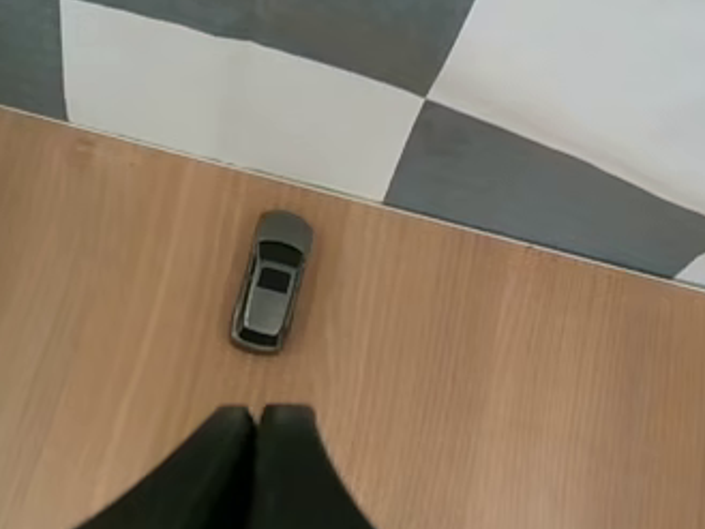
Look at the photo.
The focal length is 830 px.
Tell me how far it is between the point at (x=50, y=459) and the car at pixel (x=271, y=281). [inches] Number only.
4.8
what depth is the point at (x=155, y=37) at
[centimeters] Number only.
34.4
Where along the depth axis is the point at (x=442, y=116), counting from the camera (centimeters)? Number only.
35.2
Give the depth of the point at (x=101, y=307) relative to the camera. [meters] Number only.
0.381
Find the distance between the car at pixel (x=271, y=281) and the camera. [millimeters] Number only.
374
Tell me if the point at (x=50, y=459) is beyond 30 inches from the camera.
no
